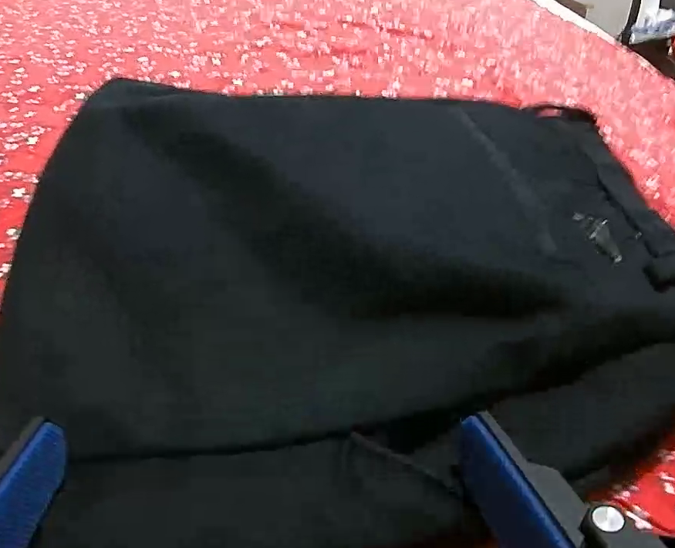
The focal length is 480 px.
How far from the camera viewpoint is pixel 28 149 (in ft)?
0.848

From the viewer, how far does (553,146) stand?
0.750 feet

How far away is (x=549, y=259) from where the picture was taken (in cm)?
16.1

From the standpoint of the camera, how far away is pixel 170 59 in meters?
0.388

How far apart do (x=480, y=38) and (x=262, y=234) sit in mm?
560

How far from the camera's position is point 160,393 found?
114 mm

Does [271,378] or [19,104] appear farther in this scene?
[19,104]

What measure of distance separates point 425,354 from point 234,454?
5.8 cm

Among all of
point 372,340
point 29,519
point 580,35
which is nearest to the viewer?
point 29,519

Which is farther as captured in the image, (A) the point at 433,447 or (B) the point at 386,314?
(B) the point at 386,314

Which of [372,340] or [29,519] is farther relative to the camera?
[372,340]

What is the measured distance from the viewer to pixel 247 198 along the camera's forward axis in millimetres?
165

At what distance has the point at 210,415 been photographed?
0.111m

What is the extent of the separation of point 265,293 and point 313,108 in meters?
0.112

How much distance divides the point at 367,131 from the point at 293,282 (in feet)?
0.313

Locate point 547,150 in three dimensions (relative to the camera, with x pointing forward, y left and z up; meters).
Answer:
(0.225, -0.111, 0.064)

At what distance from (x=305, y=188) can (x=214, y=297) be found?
0.054m

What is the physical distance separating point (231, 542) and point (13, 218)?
20.9 centimetres

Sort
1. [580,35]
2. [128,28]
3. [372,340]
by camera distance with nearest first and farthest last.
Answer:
[372,340] → [128,28] → [580,35]

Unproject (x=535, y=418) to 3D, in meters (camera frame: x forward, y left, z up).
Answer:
(0.124, -0.058, -0.040)

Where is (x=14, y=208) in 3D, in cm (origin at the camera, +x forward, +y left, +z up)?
(21.3, 17.4, 3.8)

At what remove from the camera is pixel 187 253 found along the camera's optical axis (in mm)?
147

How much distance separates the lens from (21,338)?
0.123 m
